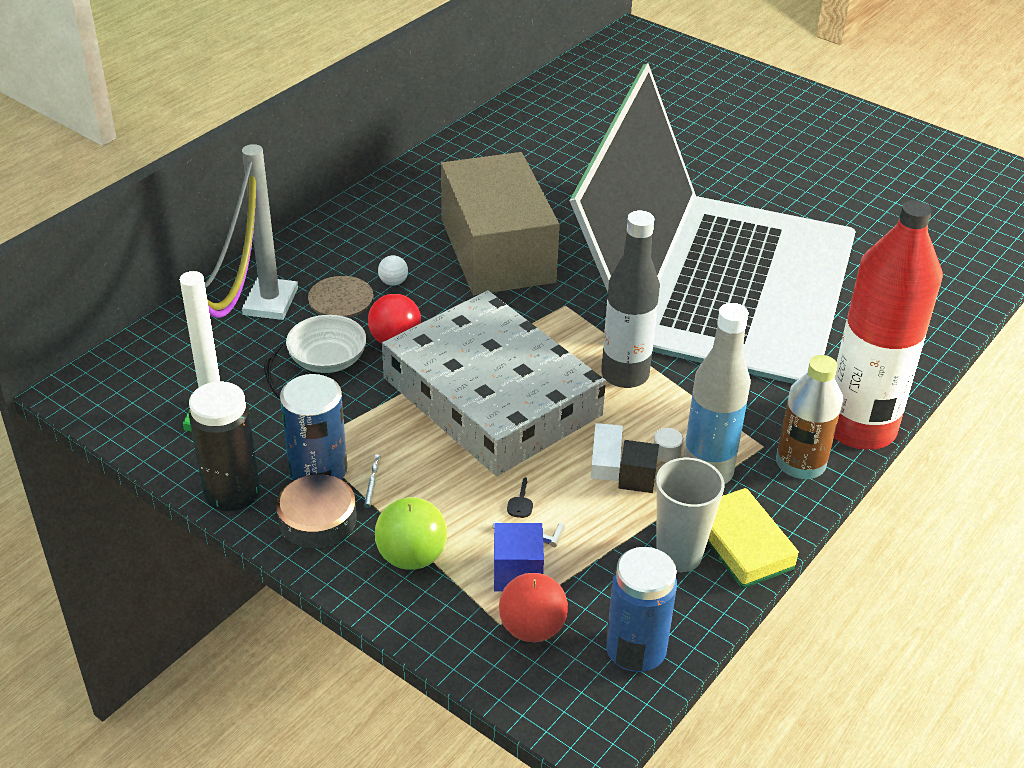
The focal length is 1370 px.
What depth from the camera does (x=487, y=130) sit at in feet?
6.976

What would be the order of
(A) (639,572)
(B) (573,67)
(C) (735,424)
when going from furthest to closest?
(B) (573,67) → (C) (735,424) → (A) (639,572)

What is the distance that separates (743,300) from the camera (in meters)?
1.801

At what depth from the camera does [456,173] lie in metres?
1.860

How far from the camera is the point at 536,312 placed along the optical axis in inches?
70.62

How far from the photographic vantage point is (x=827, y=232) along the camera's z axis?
1.922 meters

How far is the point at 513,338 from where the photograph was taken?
1.660m

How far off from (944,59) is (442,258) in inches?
90.99

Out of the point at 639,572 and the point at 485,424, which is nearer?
the point at 639,572

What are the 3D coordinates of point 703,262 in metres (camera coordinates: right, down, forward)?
(0.260, -0.165, 1.863)

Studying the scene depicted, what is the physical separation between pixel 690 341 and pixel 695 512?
393 millimetres

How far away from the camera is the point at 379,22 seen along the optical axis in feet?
12.385

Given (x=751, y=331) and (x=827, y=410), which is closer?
(x=827, y=410)

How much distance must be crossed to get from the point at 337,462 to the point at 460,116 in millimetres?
812

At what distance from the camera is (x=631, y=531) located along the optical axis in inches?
59.37

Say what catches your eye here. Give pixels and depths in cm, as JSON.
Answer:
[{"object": "bottle", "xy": [810, 420], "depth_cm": 151.7}]

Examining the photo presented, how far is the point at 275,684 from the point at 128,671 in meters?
0.223

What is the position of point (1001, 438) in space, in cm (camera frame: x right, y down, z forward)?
(92.2, 10.3, 258.9)
